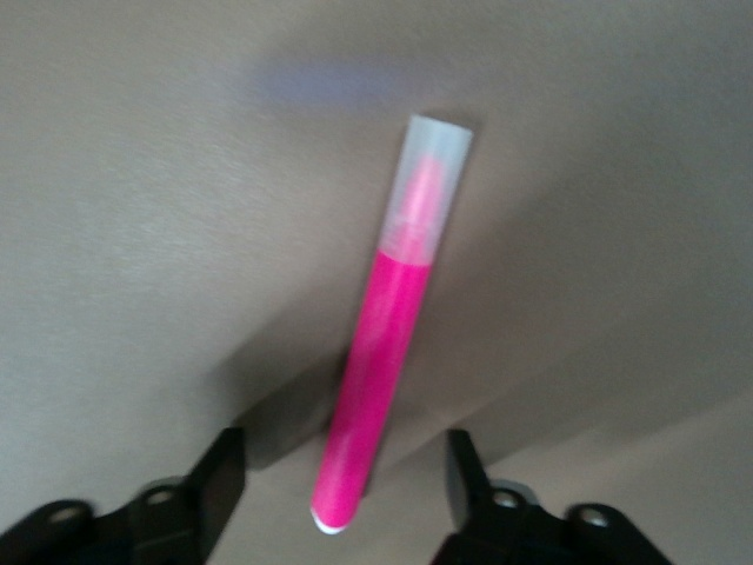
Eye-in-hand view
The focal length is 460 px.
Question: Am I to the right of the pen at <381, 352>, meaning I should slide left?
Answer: No

